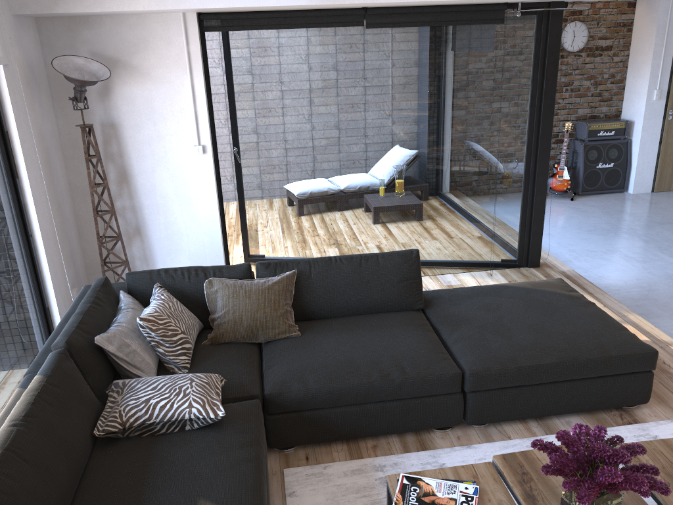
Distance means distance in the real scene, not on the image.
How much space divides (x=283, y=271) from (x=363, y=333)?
1.89 ft

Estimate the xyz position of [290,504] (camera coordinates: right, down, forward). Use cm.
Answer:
(-19, 103, 249)

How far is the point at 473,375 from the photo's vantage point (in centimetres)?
279

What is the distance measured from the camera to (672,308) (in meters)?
4.54

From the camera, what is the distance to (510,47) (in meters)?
4.36

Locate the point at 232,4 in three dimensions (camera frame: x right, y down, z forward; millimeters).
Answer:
(-608, -1510, 3424)

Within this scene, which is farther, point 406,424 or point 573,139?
point 573,139

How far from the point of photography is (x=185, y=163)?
4.09m

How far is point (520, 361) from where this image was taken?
2850 mm

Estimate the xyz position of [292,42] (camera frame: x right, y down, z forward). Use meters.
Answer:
(-0.35, -1.72, 4.58)

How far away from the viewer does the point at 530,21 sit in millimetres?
4278

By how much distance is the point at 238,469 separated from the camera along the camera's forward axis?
7.12 feet

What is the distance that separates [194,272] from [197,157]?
119 centimetres

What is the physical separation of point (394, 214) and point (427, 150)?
23.9 inches

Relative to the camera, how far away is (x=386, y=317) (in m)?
3.31

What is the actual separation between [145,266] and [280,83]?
1806mm

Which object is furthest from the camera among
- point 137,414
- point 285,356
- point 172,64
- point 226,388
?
point 172,64

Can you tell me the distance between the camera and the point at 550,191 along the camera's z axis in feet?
25.0

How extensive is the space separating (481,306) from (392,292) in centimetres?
53

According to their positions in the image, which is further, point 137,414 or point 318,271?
point 318,271

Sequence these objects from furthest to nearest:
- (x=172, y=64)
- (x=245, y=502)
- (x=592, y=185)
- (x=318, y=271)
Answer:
(x=592, y=185) > (x=172, y=64) > (x=318, y=271) > (x=245, y=502)

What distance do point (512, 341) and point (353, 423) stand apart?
0.92 meters

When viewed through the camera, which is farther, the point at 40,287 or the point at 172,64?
the point at 172,64
